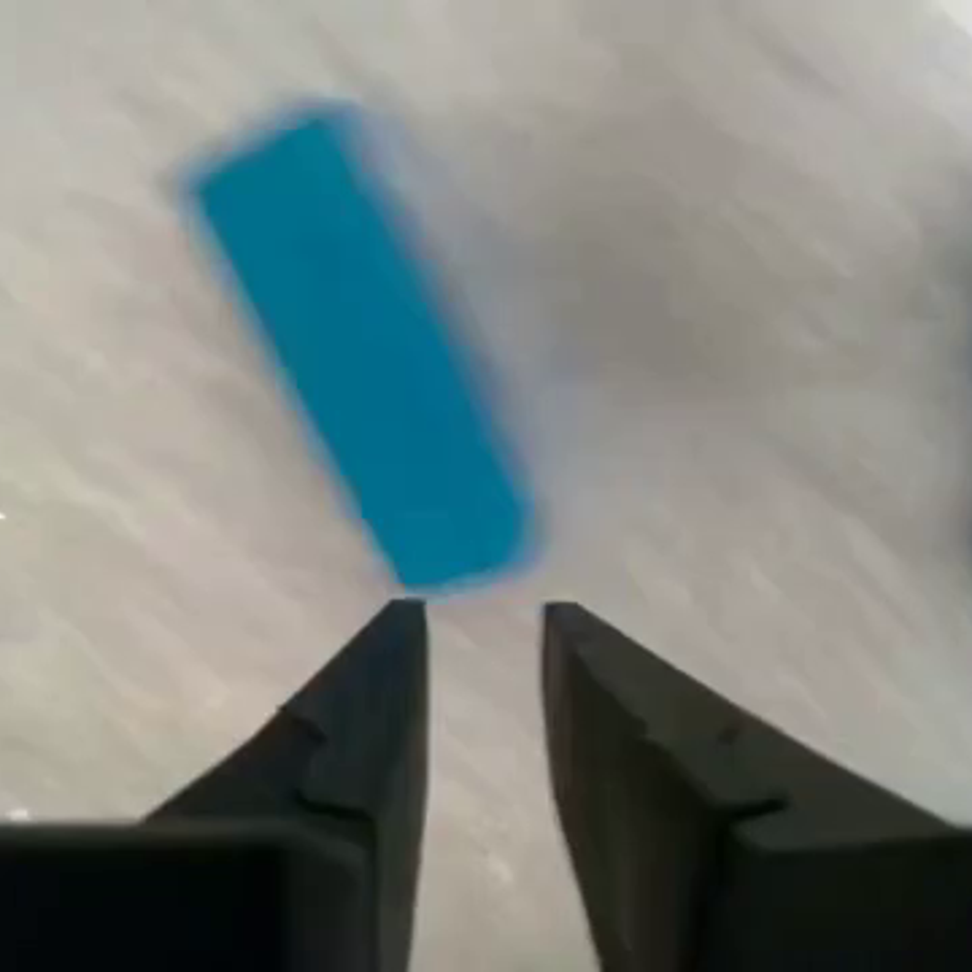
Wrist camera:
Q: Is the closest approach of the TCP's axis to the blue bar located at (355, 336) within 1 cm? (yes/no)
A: no
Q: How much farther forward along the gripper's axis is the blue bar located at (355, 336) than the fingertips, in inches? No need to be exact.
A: 2 in forward.
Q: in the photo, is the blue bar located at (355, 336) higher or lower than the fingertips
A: Higher.
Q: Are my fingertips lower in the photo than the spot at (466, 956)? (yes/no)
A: No.
